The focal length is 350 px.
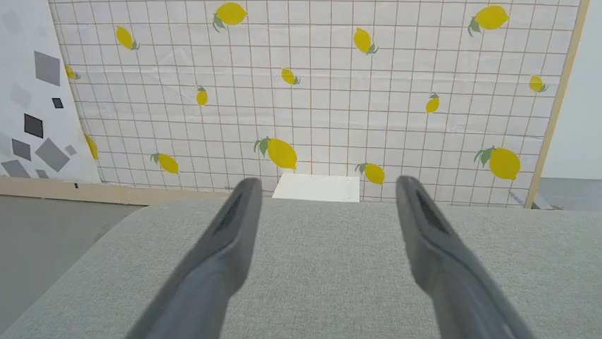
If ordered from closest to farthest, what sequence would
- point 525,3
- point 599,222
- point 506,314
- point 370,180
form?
point 506,314 → point 599,222 → point 525,3 → point 370,180

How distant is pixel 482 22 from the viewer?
0.741 m

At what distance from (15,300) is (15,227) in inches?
13.59

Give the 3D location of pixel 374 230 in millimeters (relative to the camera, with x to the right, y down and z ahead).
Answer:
(81, 66, 377)

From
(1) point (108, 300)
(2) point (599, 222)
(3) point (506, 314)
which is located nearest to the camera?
(3) point (506, 314)

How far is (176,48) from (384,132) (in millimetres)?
567

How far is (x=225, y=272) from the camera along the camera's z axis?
81 mm

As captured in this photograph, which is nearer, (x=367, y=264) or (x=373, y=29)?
(x=367, y=264)

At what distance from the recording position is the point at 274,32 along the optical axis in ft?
2.670

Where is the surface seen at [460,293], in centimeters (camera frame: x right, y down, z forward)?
(3.3, 2.6, 7.0)

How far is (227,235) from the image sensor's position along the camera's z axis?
8.5cm

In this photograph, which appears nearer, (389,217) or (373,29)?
(389,217)

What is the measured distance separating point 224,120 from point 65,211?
0.649 meters

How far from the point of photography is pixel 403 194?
10.3cm

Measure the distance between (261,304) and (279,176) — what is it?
710 millimetres

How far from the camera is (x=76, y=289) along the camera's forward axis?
0.332 meters

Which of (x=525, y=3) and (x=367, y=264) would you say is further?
(x=525, y=3)

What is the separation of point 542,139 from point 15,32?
4.599 feet

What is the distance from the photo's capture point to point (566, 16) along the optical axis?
2.327 feet

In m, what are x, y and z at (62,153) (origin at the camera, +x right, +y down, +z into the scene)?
(-0.733, -0.050, 1.068)

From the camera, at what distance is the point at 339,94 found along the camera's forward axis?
0.860 metres

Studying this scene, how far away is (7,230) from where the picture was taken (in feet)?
3.484

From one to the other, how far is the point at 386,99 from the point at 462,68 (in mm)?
190
